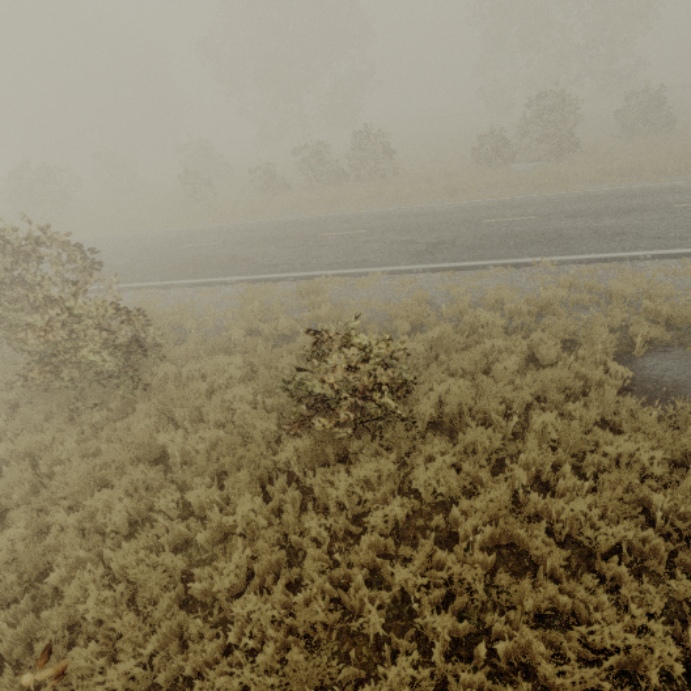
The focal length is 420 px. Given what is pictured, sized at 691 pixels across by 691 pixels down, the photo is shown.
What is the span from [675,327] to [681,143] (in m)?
20.4

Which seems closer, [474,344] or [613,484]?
[613,484]

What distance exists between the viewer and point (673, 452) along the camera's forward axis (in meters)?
5.38

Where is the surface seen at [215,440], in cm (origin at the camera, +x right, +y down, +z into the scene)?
(-221, 162, 699)

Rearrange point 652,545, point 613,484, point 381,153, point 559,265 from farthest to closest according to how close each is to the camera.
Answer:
1. point 381,153
2. point 559,265
3. point 613,484
4. point 652,545

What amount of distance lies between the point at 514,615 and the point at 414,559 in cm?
115

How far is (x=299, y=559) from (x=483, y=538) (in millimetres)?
2258

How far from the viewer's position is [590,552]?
479 centimetres

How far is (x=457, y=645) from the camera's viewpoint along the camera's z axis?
412 cm

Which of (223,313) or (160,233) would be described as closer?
(223,313)

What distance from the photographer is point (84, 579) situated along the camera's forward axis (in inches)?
190

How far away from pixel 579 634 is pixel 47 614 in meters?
5.53

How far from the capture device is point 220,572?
485 centimetres

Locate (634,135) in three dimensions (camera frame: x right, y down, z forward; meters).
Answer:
(17.38, -12.59, 26.13)

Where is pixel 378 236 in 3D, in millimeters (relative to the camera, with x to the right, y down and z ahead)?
(1163, -3814, 15008)

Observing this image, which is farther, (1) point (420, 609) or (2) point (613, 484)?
(2) point (613, 484)

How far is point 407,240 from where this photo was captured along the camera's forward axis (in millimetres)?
14245

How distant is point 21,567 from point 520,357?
334 inches

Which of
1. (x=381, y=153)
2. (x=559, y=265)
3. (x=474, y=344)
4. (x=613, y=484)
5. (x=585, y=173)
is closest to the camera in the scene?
(x=613, y=484)

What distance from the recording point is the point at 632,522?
4819mm
